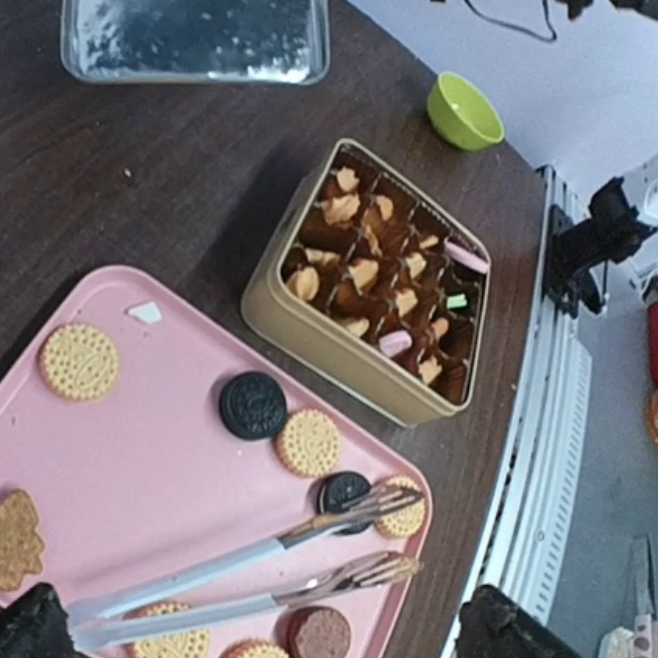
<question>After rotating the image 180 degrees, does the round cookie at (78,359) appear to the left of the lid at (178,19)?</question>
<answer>no</answer>
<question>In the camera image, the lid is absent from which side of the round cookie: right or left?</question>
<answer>left</answer>
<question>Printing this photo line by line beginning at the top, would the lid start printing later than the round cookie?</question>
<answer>no</answer>
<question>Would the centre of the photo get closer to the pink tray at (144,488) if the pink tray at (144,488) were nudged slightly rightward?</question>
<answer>yes</answer>
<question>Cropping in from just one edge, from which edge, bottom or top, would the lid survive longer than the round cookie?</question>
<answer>bottom</answer>
